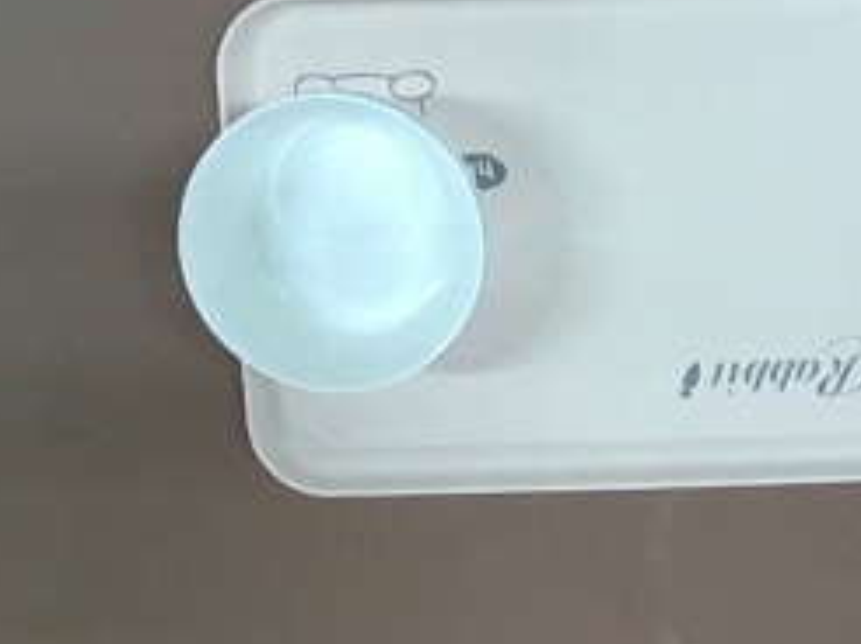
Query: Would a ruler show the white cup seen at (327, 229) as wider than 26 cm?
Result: no
